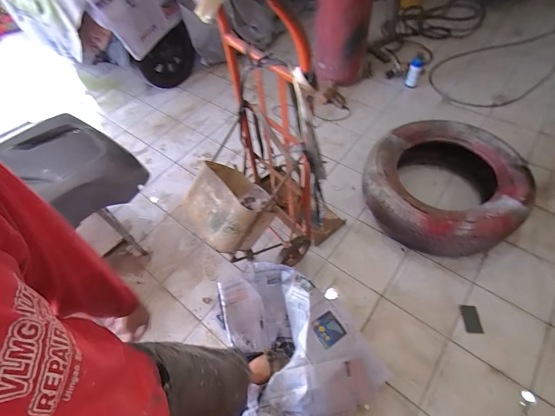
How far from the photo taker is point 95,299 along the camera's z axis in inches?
19.29

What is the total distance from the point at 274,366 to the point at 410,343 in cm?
56.4

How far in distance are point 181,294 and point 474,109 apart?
2190 millimetres

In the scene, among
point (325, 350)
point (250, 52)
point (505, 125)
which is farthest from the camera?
point (505, 125)

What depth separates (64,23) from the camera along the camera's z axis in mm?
1794

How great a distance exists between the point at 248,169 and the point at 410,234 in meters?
1.001

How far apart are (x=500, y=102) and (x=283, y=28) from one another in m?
1.731

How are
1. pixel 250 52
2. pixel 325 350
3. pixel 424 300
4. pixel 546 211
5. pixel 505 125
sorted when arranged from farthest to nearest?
pixel 505 125 → pixel 546 211 → pixel 424 300 → pixel 325 350 → pixel 250 52

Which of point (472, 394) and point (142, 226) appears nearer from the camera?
point (472, 394)

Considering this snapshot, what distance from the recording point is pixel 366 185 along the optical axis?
1.396m

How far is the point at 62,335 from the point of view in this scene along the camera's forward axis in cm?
23.0

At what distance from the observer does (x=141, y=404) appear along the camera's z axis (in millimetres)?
331

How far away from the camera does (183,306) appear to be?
1.346 m

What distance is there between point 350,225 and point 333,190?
24.3 cm

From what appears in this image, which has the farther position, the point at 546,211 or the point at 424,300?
the point at 546,211

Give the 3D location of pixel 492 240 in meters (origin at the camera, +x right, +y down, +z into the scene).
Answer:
(0.943, 0.142, 1.239)

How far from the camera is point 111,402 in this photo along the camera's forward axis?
0.277 metres

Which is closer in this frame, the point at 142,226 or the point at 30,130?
the point at 30,130

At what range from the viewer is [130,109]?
220.5 cm

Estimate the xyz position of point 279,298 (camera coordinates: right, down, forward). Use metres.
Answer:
(0.011, 0.415, 1.290)

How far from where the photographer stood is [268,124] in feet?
3.722

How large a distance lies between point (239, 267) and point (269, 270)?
0.168 meters

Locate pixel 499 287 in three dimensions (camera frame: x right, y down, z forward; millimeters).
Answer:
(1008, 361, 1285)
